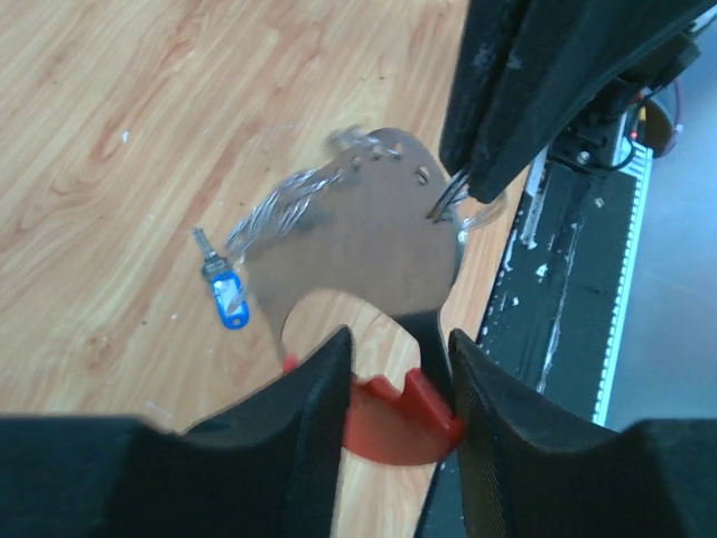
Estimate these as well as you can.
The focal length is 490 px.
Depth estimate for the spot at x=708, y=137, please. Give it in mm. A rough figure will do. Tell me briefly.
Answer: Its depth is about 540 mm.
I'd like the distance from the camera to the spot at x=612, y=351. Give it in mm. A rough figure will do. Tell me briefly.
Answer: 428 mm.
Estimate depth: the spot at x=203, y=343. Give it in mm. A rough figure will do. Tell me briefly.
Answer: It's roughly 388 mm from the lens.
